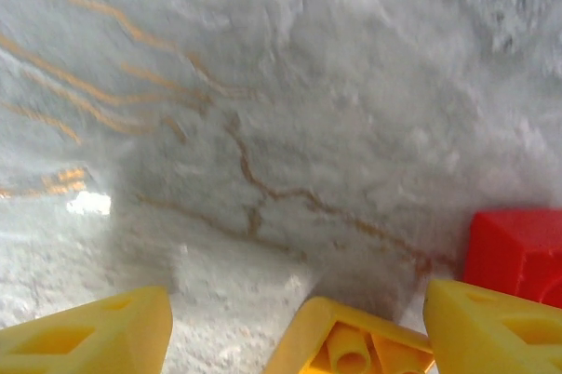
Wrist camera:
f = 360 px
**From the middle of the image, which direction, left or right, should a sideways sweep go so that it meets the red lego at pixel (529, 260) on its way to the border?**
Right

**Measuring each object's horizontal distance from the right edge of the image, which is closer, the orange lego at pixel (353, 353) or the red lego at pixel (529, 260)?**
The red lego

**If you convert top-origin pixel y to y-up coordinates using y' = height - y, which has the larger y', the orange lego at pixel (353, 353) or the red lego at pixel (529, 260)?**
The red lego

